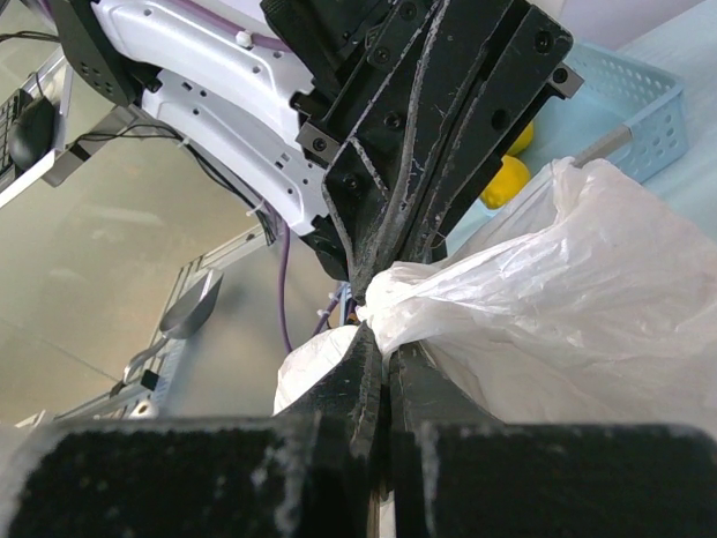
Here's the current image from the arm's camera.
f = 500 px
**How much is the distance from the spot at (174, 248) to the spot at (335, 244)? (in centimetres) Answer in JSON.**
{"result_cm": 104.6}

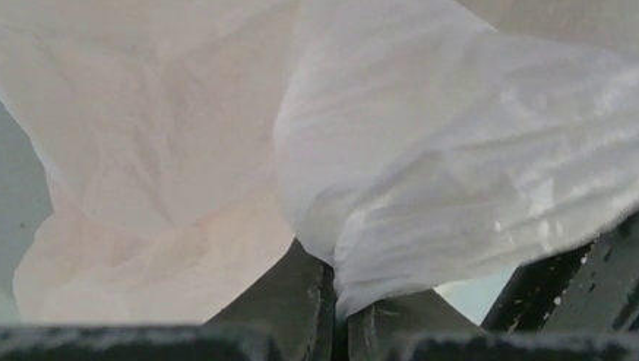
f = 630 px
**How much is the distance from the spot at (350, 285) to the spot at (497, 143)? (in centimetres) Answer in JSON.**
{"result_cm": 3.0}

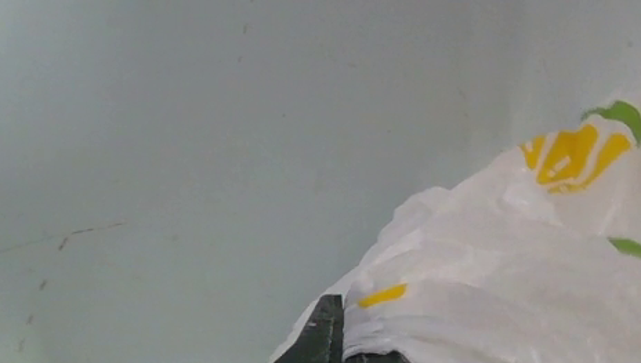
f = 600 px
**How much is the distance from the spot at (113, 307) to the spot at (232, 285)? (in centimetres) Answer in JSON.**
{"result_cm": 5.5}

